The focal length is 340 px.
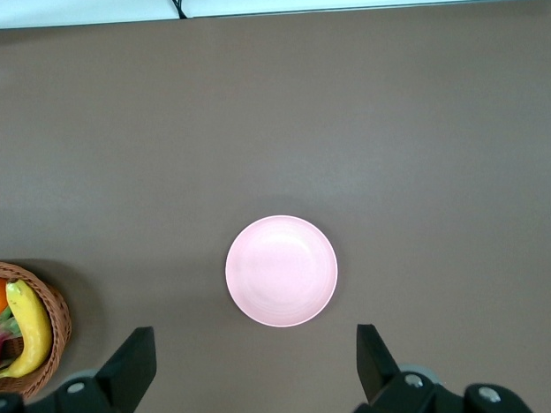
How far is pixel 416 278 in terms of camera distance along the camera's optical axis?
0.616m

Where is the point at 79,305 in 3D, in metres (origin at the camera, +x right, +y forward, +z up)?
(-0.365, 0.632, -0.185)

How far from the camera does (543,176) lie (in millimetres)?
612

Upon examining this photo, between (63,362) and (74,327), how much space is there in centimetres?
6.8

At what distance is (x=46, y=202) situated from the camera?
63.4 centimetres

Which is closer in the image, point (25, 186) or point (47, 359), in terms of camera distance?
point (47, 359)

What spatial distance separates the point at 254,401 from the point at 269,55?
637 mm

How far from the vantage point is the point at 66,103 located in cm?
63.4

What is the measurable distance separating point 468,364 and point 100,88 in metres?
0.846

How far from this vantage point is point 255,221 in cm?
62.4

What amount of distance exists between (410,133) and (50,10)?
27.08 inches

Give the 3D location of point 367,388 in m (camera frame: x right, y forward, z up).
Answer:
(0.035, 0.128, -0.069)

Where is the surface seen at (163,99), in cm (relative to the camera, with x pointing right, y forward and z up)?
(-20.6, 62.9, 19.8)

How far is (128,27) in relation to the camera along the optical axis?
632 mm

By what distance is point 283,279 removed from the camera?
61.4cm

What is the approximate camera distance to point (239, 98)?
24.62 inches

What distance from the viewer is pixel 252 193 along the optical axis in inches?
24.56

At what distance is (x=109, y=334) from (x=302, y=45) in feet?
2.103

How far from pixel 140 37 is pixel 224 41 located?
156mm
